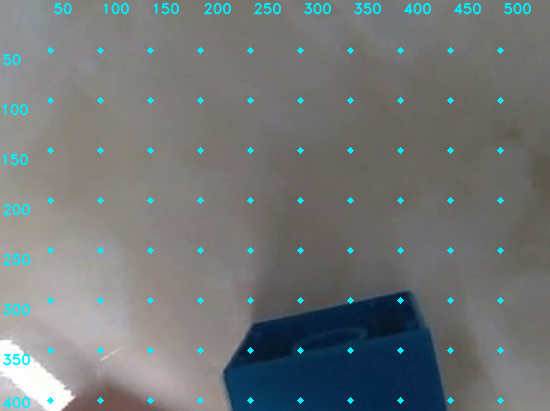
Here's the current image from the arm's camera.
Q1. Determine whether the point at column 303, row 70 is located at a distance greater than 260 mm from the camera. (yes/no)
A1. no

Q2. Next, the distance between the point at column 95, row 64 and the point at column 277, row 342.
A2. 63 mm

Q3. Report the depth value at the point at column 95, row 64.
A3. 137 mm

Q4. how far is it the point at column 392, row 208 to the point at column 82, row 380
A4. 70 mm

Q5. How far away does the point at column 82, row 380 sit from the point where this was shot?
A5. 142 mm

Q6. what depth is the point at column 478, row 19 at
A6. 129 mm

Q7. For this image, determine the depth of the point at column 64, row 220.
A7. 140 mm

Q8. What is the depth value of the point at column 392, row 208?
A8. 133 mm

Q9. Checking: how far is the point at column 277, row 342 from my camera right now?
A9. 121 mm

